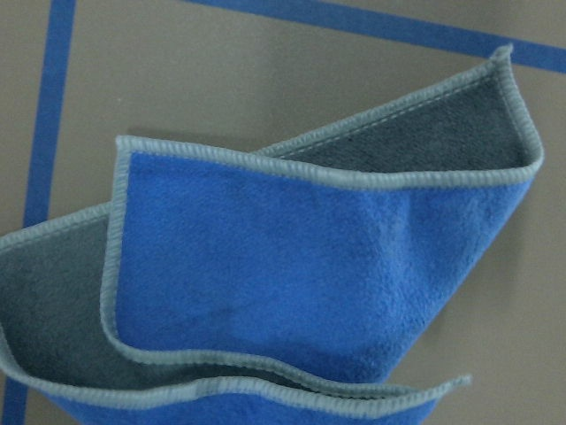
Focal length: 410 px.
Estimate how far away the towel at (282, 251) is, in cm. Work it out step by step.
Real span ~ 16.7 cm
Opposite edges: (101, 294), (523, 195)
Span in pixels = sqrt((523 - 101)**2 + (294 - 195)**2) = 433 px
Distance from the camera = focal length * real span / span in pixels = 410 * 16.7 / 433 = 15.8 cm
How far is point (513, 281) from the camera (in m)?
0.182
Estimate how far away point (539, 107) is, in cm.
17.5
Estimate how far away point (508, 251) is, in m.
0.181
